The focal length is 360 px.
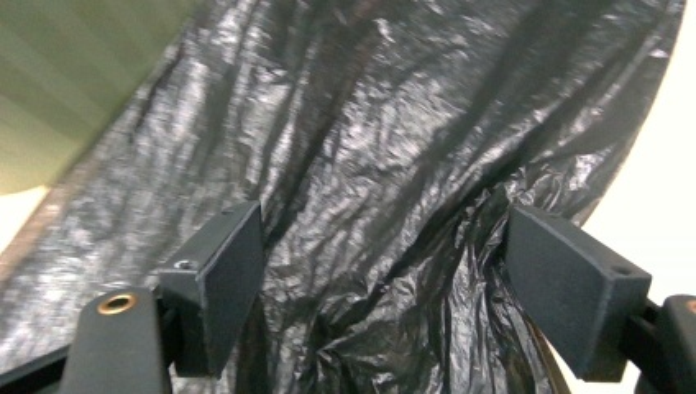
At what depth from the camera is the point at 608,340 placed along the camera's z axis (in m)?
0.071

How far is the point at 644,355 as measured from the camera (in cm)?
6.6

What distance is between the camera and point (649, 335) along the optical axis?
6.4 centimetres

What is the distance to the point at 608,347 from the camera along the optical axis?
72 millimetres
